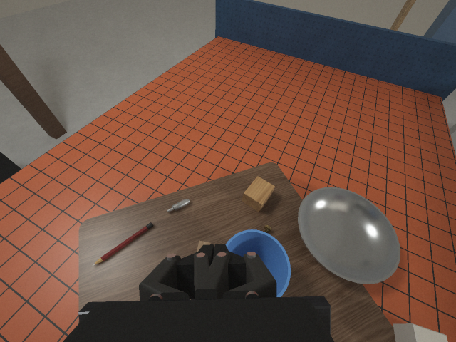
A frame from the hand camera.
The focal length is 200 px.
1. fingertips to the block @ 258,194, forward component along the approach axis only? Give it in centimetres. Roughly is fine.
roughly 21 centimetres
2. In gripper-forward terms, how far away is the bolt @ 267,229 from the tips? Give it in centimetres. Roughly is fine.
roughly 20 centimetres
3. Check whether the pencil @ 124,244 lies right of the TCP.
nope
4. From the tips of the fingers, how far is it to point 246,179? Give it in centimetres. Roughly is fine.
roughly 27 centimetres
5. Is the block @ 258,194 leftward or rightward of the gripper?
right
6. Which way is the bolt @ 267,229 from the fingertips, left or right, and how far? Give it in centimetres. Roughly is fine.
7 centimetres to the right
